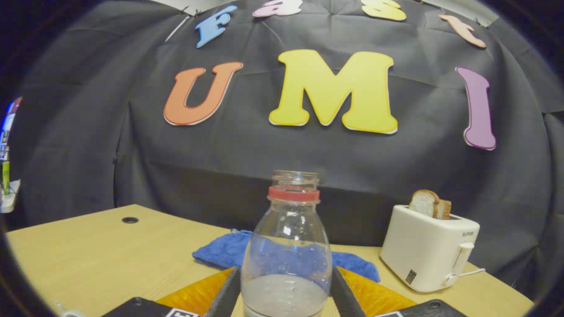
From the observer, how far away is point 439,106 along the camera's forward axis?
1.383ft

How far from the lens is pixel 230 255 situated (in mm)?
311

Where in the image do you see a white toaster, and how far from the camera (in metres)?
(428,247), 0.248 metres

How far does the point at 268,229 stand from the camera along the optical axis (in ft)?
0.360

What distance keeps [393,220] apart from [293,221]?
41.6 centimetres

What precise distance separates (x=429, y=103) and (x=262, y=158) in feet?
1.729

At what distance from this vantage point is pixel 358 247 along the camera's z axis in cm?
48.8

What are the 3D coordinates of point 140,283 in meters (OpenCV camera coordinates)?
(-0.235, 0.213, 0.193)

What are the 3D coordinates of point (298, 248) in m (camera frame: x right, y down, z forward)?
(0.009, 0.057, 0.101)

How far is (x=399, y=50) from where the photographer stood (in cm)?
48.7

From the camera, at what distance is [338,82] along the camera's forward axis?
21.12 inches

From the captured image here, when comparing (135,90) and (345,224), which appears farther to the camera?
(135,90)

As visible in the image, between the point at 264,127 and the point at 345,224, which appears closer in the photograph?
the point at 345,224

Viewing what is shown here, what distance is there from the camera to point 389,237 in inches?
15.84

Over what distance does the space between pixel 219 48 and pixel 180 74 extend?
8.90 inches

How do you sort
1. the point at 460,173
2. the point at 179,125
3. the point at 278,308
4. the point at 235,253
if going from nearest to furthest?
the point at 278,308 < the point at 235,253 < the point at 460,173 < the point at 179,125

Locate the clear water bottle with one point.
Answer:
[285,265]

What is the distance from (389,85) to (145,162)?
977 mm

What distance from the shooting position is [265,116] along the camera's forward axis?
0.595 m
